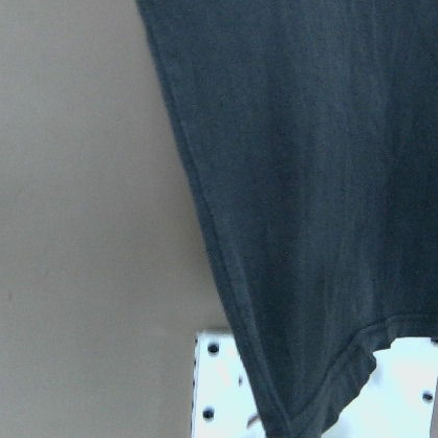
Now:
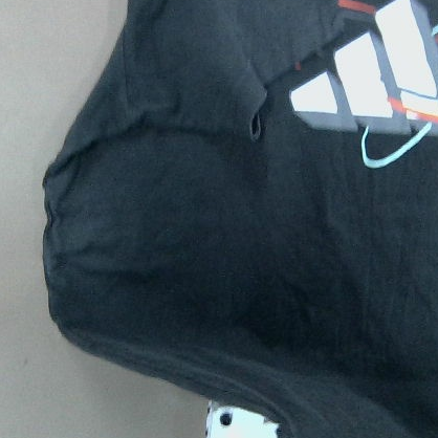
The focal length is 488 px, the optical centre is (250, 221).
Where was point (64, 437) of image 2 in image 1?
out of view
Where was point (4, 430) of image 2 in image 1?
out of view
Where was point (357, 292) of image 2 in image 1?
out of view
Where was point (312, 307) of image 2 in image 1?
out of view
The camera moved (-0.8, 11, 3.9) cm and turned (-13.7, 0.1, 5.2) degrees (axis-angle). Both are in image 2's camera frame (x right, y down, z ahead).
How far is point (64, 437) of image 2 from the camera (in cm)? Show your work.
Match in image 1: out of view, so can't triangulate
Depth by eye ≈ 34.0 cm
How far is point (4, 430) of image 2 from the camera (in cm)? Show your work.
Match in image 1: out of view, so can't triangulate
Depth by eye ≈ 33.0 cm
